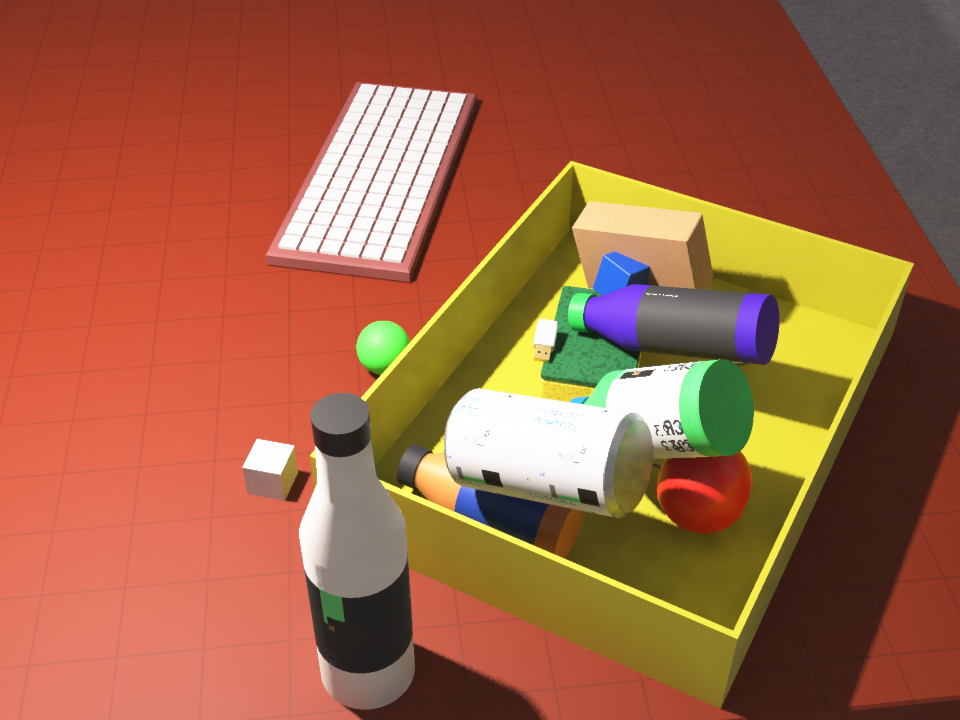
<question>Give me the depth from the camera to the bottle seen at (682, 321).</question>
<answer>89.5 cm</answer>
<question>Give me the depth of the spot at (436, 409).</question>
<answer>95.5 cm</answer>
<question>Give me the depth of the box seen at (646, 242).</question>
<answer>96.1 cm</answer>
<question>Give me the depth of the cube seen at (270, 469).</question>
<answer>87.5 cm</answer>
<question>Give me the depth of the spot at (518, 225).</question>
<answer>101.0 cm</answer>
